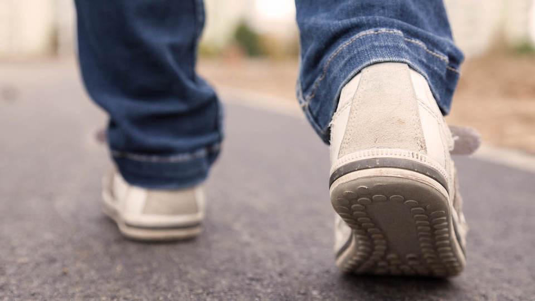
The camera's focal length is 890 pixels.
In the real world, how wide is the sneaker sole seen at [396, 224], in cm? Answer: 10.0 cm or so.
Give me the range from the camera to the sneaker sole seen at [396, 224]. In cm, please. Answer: Close to 58.4 cm.
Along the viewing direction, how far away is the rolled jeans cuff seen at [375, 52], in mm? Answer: Close to 590 mm.
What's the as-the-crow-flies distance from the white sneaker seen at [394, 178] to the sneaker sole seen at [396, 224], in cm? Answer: 5.6 cm or so.
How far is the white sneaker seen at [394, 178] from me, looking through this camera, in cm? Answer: It's 53.9 cm away.
